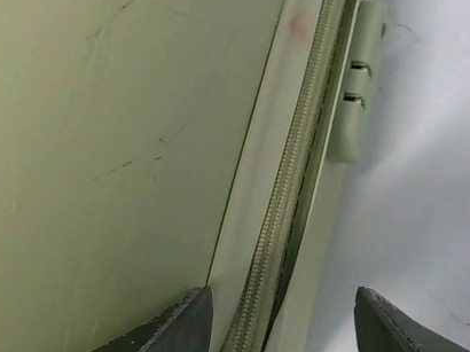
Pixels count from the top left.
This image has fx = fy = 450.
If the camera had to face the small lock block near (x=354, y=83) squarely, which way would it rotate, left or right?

right

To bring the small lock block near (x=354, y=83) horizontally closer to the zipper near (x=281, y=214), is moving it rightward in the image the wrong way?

yes

